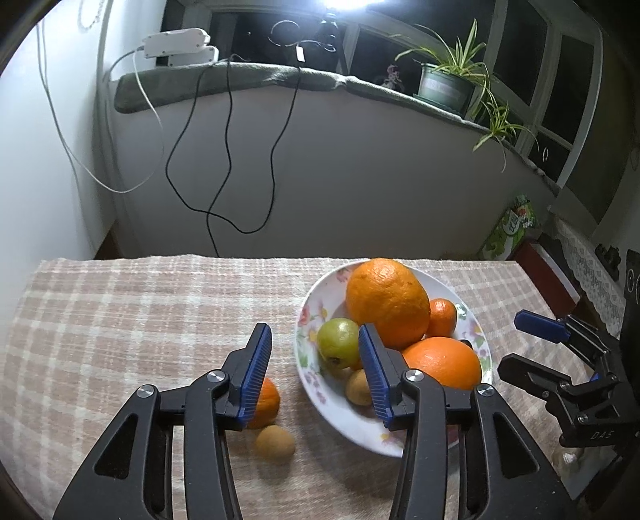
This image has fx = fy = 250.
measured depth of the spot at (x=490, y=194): 62.4 cm.
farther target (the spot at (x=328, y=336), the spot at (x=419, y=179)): The spot at (x=419, y=179).
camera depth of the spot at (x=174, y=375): 14.9 cm.
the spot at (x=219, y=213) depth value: 48.2 cm.
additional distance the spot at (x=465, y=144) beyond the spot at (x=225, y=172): 6.3 cm.
